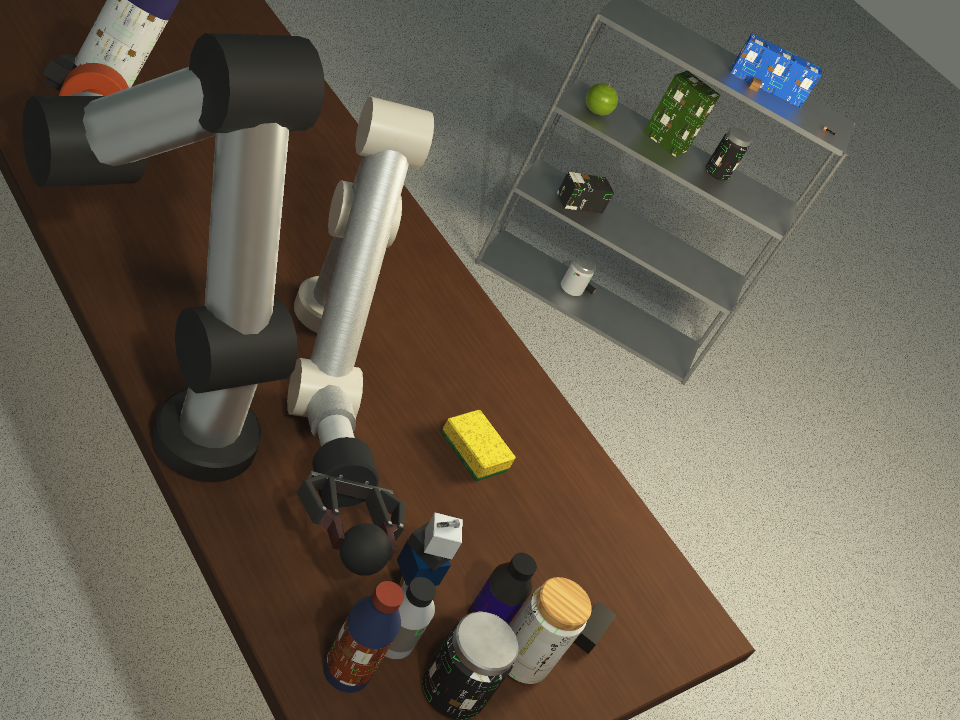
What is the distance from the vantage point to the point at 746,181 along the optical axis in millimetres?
2761

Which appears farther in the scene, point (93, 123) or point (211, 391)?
point (211, 391)

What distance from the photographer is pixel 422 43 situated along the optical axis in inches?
146.45

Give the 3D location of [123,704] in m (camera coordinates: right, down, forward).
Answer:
(-0.569, 0.550, 1.823)

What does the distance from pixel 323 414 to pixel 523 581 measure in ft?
1.050

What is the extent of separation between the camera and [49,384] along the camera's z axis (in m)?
2.210

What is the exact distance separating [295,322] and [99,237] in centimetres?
29.1

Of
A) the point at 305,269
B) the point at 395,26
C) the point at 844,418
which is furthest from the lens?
the point at 395,26

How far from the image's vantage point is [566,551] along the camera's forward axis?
148.7 centimetres

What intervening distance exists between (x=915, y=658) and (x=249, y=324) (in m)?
1.940

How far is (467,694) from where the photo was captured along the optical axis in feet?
3.980

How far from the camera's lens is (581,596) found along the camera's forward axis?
127.0cm

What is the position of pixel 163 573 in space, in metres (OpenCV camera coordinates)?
(-0.558, 0.376, 2.014)

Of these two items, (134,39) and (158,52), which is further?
(158,52)

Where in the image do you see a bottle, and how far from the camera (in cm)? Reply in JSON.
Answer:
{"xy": [413, 616], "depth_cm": 123.0}

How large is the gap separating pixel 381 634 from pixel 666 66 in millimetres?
3520

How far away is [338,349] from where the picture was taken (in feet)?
4.697

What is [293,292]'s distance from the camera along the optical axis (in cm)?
164.2
